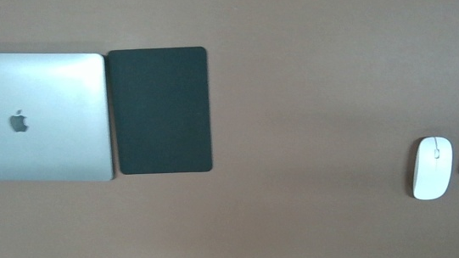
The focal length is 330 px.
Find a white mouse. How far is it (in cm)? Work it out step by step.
Position in the image: (435, 153)
Edge pixels: (429, 198), (437, 137)
Size in the image = sqrt((437 - 429)^2 + (198 - 137)^2) = 62 px
True size: about 10.9 cm
Distance = focal length * true size / size in the image = 330 * 10.9 / 62 = 58.0 cm
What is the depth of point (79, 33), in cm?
52.1
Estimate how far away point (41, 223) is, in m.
0.594
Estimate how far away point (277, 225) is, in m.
0.602
